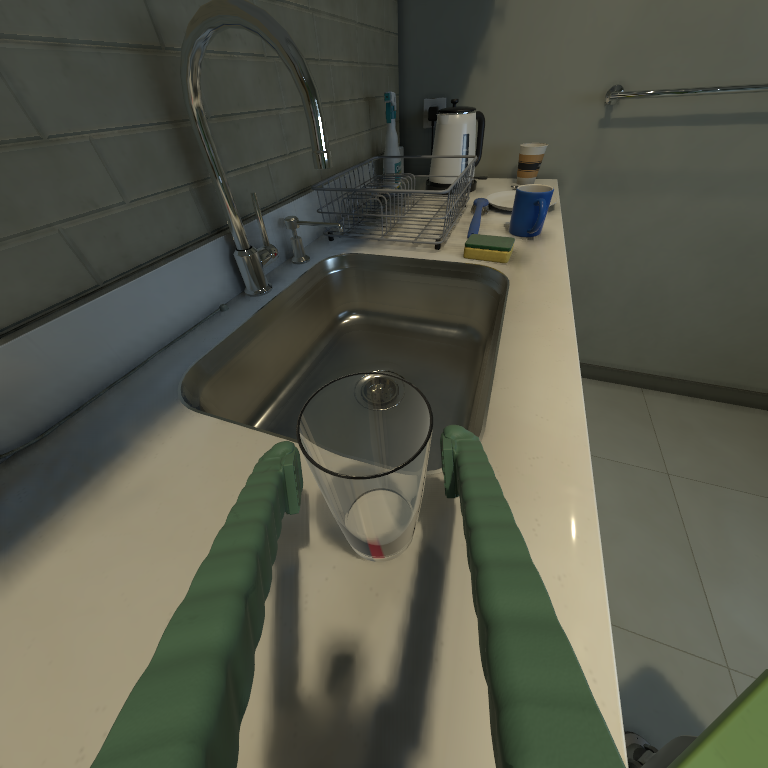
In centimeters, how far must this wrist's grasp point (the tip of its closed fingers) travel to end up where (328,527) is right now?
9.3

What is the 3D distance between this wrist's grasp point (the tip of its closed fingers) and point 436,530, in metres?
0.097

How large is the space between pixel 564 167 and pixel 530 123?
0.196 meters

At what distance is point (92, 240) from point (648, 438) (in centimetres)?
186.9

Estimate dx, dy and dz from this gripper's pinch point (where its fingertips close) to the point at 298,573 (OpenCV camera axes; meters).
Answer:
(-0.060, 0.096, 0.021)

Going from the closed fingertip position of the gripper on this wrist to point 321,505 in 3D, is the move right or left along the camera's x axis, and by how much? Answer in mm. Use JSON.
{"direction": "left", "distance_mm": 49}

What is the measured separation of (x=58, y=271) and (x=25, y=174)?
0.098 meters

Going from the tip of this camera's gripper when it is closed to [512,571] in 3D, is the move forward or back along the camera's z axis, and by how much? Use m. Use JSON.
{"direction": "back", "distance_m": 0.141}

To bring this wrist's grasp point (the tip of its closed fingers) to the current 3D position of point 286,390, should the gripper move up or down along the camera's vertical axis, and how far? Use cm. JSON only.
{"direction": "up", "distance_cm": 4.3}

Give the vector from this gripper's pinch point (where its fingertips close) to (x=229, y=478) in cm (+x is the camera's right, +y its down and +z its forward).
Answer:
(-14.8, 3.9, 8.6)

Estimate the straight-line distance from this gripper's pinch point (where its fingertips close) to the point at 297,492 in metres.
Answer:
0.058

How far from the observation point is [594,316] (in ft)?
4.703

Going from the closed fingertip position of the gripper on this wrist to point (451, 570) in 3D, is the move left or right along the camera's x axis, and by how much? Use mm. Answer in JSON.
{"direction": "right", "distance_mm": 63}

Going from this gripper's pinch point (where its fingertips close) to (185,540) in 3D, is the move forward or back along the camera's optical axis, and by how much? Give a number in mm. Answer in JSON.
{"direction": "forward", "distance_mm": 44}

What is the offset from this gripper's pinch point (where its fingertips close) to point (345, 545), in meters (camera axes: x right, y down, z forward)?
(-0.024, 0.080, 0.034)

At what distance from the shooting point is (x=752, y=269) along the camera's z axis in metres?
1.131

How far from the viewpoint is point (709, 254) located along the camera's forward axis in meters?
1.145

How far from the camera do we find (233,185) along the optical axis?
567mm

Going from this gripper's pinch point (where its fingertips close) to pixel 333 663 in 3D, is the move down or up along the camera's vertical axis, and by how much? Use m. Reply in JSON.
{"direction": "down", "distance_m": 0.132}

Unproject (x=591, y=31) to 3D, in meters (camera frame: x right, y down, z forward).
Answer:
(0.611, -1.038, 0.905)
